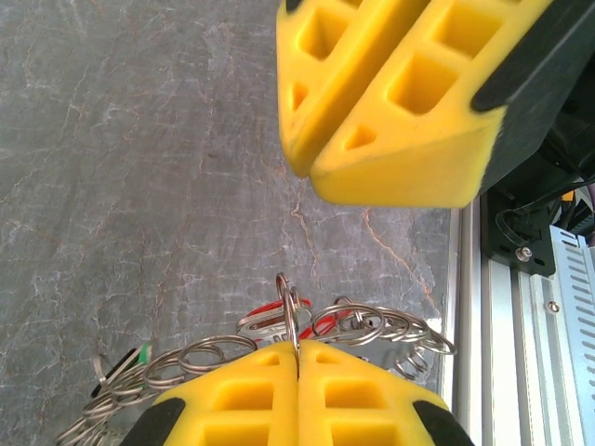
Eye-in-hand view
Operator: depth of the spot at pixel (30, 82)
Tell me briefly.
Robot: Looking through the camera, the spot at pixel (30, 82) is about 32.8 cm away.
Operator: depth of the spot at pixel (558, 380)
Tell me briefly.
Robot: Looking through the camera, the spot at pixel (558, 380) is about 28.6 cm away.
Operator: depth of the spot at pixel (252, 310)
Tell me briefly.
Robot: Looking through the camera, the spot at pixel (252, 310) is about 26.2 cm away.
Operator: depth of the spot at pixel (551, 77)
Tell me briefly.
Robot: Looking through the camera, the spot at pixel (551, 77) is about 6.7 cm away.
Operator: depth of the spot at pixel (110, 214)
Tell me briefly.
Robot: Looking through the camera, the spot at pixel (110, 214) is about 27.7 cm away.
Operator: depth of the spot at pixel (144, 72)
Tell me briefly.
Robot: Looking through the camera, the spot at pixel (144, 72) is about 36.8 cm away.
